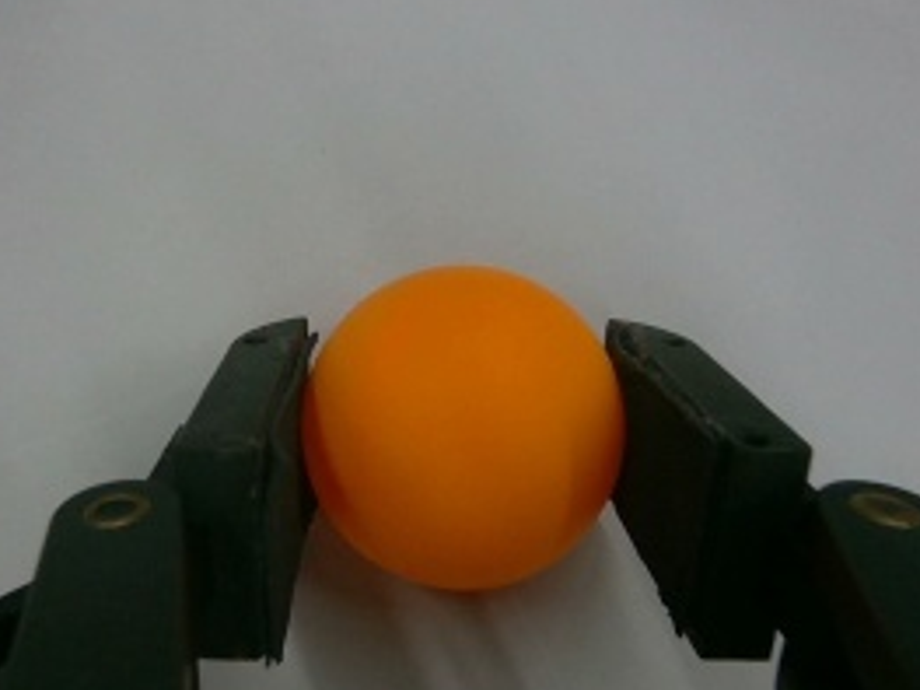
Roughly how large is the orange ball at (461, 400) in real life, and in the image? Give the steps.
True span ≈ 3.2 cm
Edges: (461, 267), (461, 586)
Span in the image = 586 - 267 = 319 px
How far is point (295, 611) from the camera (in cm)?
10.3
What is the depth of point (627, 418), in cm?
8.4
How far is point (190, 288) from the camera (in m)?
0.12
